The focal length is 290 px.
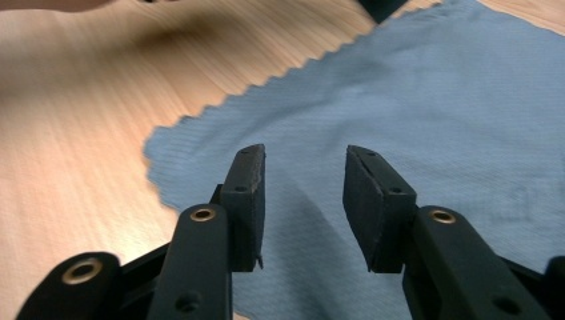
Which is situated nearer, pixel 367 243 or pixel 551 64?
pixel 367 243

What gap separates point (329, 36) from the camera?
0.629ft

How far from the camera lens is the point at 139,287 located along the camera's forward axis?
0.062 meters

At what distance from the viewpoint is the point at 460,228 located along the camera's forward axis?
0.209 feet

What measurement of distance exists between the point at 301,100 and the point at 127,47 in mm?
126

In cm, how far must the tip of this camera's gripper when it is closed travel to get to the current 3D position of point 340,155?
3.6

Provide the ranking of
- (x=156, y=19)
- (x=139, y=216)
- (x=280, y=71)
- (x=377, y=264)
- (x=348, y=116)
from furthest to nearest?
(x=156, y=19)
(x=280, y=71)
(x=348, y=116)
(x=139, y=216)
(x=377, y=264)

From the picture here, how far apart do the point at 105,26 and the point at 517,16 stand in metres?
0.289

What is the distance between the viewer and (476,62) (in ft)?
0.572

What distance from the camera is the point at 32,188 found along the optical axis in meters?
0.137

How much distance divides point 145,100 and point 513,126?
19.8 cm

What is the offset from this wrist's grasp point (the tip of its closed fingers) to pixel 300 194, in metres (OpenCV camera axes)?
(-0.001, 0.009, 0.018)

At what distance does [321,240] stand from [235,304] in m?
0.041

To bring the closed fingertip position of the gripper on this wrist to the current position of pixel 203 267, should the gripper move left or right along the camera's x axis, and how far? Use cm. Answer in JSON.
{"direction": "left", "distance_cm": 2.3}

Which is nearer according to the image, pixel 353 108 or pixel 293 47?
pixel 353 108

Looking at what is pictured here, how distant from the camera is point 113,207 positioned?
0.130m

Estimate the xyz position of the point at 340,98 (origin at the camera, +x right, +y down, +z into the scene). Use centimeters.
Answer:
(3.3, -3.4, 16.2)

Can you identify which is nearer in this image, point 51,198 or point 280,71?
point 51,198

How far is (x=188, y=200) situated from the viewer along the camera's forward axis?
5.14 inches

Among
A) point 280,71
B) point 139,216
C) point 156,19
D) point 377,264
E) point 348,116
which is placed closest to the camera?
point 377,264

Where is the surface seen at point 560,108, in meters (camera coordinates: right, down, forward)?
(0.147, -0.027, 0.152)

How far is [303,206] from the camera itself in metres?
0.127

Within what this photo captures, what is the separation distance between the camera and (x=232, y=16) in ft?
0.682

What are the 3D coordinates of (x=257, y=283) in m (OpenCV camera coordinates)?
(-0.009, 0.047, 0.111)

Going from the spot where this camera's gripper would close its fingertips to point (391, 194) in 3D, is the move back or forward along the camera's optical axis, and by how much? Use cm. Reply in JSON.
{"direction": "back", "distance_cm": 4.2}

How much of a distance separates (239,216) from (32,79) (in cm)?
19.1

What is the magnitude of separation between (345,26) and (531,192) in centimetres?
14.4
